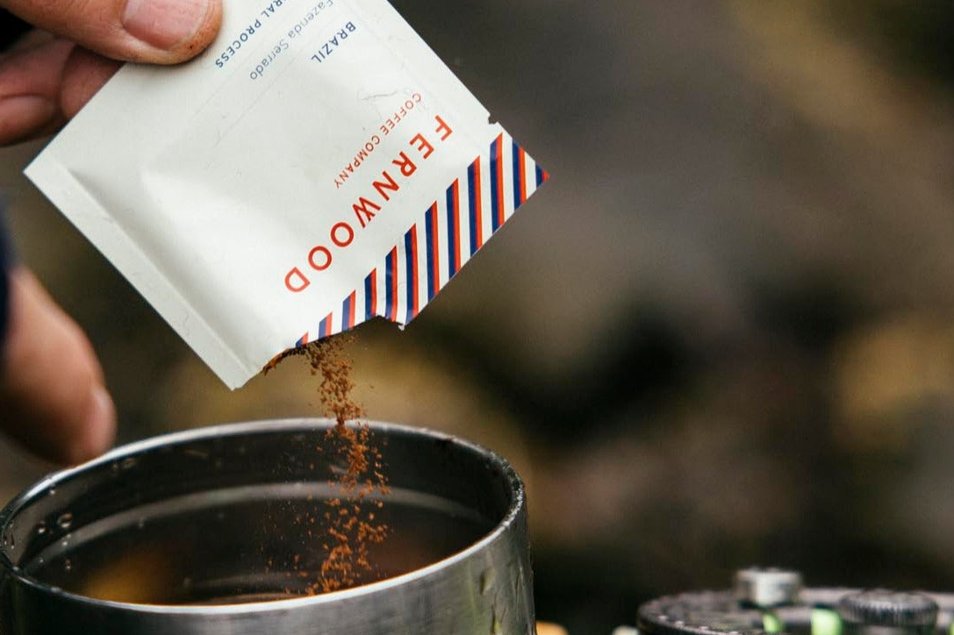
How far from the camera would you say the white coffee packet located at (288,161) is?
Answer: 17.9 inches
